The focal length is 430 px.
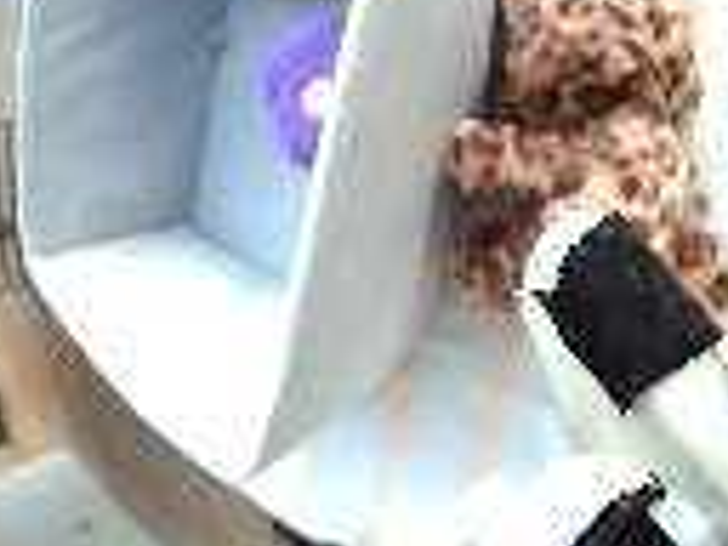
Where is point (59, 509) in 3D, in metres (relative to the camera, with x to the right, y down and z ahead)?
(-2.591, 2.190, 3.019)

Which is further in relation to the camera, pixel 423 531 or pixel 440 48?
pixel 423 531

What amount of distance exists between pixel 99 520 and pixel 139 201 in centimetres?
400.3

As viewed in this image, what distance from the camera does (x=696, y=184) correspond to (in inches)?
6.52

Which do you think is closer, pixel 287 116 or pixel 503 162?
pixel 503 162

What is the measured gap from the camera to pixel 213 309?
0.865 ft

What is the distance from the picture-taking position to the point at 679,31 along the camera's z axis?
0.133m

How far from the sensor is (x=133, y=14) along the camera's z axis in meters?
0.227

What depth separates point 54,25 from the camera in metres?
0.192

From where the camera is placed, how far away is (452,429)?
0.294 m

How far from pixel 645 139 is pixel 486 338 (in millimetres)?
154

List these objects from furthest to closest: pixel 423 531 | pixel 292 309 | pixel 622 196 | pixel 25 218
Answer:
pixel 423 531 > pixel 25 218 > pixel 622 196 > pixel 292 309

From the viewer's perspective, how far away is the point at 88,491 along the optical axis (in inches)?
127.62

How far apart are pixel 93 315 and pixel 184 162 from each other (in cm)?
14.8

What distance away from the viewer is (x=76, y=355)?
260.6 cm

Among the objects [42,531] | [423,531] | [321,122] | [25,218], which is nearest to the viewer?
[321,122]

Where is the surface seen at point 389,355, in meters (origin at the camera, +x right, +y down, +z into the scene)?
(0.014, 0.044, 0.230)

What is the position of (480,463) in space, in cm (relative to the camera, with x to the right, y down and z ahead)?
(8.2, 13.3, 28.9)

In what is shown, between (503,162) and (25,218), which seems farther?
(25,218)

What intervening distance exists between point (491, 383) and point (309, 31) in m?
0.228

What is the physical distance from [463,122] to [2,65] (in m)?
1.413

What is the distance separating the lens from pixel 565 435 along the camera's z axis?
0.829 ft

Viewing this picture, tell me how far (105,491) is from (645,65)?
4372 millimetres
